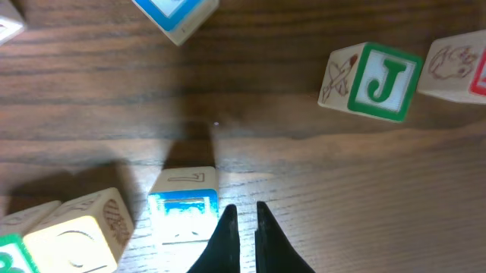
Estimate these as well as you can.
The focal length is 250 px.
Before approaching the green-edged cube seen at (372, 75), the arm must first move 5.7 centimeters to the right and 5.1 centimeters up.
